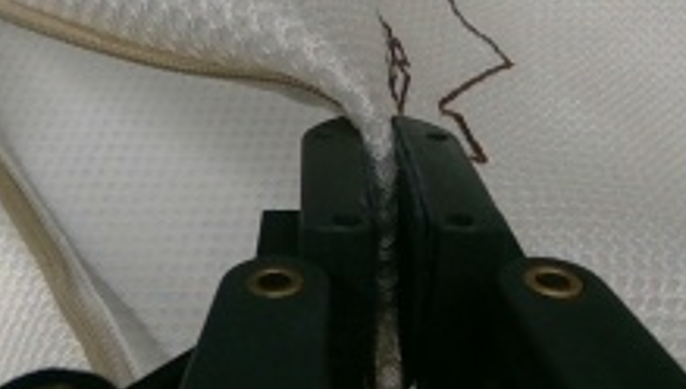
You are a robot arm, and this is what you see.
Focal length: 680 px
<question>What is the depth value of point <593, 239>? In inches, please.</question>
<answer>6.7 inches</answer>
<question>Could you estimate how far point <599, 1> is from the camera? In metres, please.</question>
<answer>0.215 metres</answer>
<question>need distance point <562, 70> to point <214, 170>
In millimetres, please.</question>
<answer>109 millimetres</answer>
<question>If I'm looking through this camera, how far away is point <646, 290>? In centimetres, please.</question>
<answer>16.0 centimetres</answer>
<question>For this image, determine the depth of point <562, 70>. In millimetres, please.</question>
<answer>206 millimetres</answer>
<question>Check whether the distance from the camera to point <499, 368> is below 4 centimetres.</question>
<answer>no</answer>
